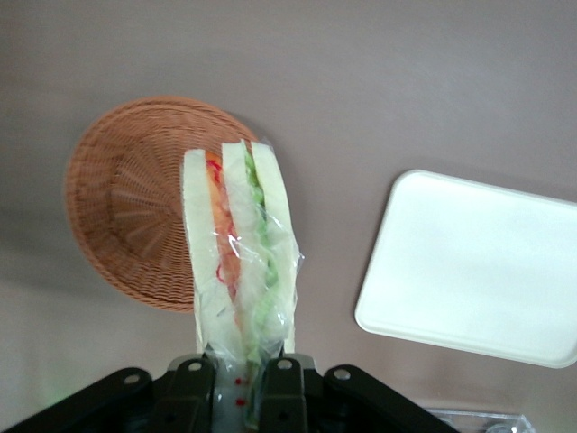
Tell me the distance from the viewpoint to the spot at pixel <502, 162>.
Depth: 48 centimetres.
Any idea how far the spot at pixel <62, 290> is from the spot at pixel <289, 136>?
approx 44 centimetres
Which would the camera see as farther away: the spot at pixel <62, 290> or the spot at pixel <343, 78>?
Looks like the spot at pixel <62, 290>.
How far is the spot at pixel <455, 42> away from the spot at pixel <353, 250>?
About 30 centimetres.
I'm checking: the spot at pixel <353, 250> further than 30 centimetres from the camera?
Yes.
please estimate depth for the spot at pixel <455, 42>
I'd say 44 centimetres.
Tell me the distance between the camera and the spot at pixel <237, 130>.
I'd say 43 centimetres.
